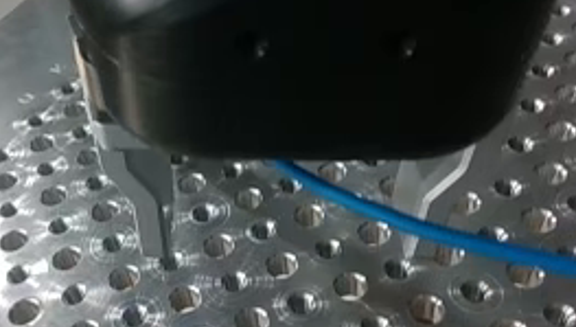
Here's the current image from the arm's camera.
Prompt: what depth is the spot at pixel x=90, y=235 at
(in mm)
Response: Around 197 mm

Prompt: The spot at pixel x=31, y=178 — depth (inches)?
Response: Around 8.5 in

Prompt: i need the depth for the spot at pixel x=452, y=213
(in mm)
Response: Around 195 mm

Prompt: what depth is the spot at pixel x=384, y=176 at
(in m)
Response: Around 0.207 m

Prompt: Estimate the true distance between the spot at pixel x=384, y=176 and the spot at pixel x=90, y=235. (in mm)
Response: Around 92 mm

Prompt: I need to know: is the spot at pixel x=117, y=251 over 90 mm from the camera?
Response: Yes

